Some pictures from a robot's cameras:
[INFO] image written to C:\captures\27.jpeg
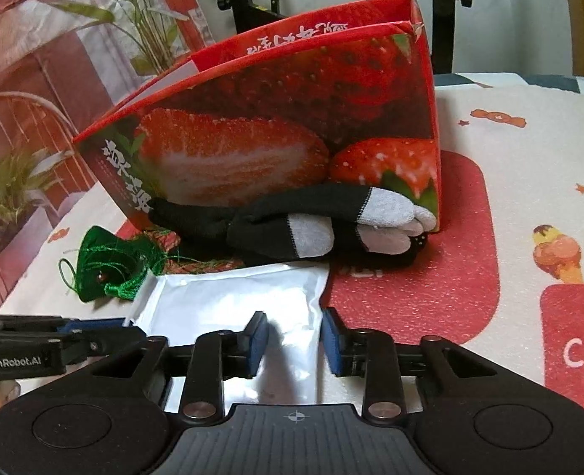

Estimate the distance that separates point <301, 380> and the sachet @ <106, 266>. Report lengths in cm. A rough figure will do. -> ~20 cm
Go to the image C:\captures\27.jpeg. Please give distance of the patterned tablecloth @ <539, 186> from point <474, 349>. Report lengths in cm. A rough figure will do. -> ~14 cm
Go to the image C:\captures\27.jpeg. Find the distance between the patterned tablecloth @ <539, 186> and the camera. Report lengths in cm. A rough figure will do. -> ~18 cm
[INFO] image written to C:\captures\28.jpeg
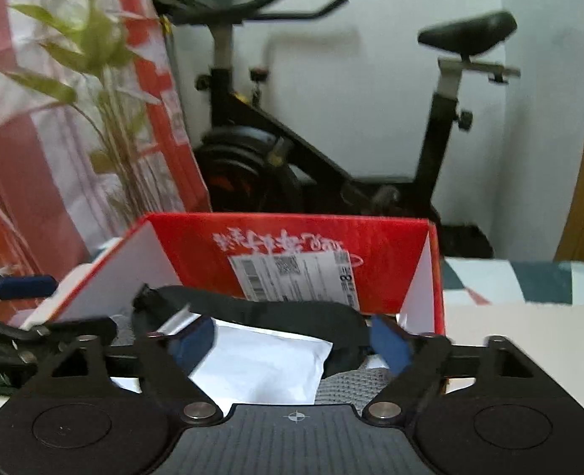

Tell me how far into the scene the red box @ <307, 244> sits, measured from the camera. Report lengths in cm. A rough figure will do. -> ~29 cm
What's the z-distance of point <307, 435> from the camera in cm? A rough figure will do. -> ~5 cm
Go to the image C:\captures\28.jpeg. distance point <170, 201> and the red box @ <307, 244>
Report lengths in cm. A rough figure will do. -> ~56 cm
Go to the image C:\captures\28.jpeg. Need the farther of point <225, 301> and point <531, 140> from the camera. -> point <531, 140>
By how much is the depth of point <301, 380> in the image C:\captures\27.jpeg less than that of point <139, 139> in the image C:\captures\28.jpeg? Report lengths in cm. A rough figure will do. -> 49 cm
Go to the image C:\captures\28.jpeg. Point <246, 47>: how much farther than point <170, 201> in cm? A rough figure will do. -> ~22 cm
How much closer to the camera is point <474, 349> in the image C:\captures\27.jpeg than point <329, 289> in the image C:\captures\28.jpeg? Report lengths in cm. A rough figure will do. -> 18 cm
